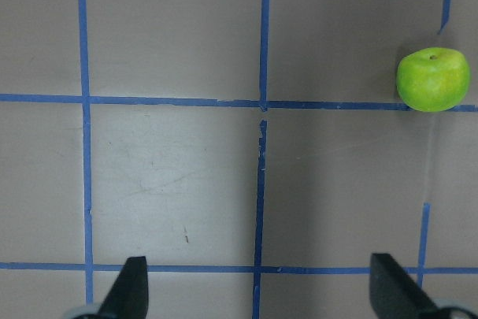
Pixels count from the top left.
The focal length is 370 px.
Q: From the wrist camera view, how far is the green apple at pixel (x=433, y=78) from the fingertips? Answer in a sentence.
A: The distance separating the green apple at pixel (x=433, y=78) from the fingertips is 373 mm.
